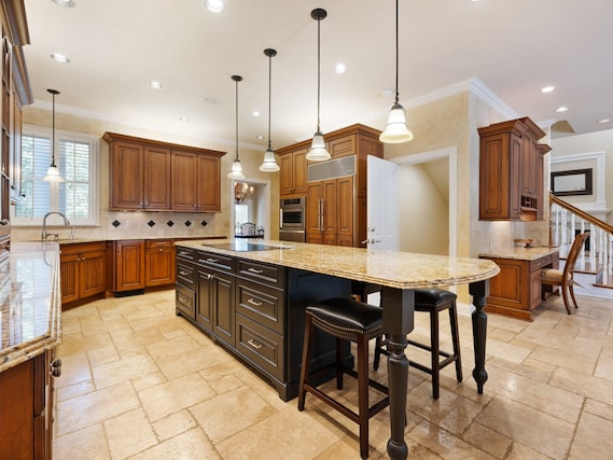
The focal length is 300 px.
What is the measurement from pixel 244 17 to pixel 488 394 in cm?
353

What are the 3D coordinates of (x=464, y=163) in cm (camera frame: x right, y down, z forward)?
(203, -85, 378)

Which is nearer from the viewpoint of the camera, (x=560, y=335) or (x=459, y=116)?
(x=560, y=335)

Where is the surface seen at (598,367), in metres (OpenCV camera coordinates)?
(2.38, 1.12, 2.37)

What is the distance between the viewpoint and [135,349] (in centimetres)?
281

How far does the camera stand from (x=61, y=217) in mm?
4647

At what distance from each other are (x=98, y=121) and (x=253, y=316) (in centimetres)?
467

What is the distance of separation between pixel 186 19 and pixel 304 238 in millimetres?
3313

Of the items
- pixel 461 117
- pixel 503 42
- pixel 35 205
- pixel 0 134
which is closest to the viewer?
pixel 0 134

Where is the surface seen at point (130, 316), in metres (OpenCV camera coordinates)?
(-2.16, 1.07, 3.77)

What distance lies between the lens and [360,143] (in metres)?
4.25

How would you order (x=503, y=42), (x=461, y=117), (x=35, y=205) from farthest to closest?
(x=35, y=205) > (x=461, y=117) > (x=503, y=42)

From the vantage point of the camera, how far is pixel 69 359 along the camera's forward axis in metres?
2.60

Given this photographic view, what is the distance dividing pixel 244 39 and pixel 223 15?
0.36 metres

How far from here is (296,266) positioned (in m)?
1.82

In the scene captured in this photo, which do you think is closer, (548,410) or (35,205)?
(548,410)

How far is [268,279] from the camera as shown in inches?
83.2

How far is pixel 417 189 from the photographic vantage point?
5.85m

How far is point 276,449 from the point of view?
1.56 m

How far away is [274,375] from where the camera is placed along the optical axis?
82.8 inches

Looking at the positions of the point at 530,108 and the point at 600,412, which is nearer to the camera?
the point at 600,412

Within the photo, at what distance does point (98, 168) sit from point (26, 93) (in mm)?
2038

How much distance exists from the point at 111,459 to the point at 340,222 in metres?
3.49
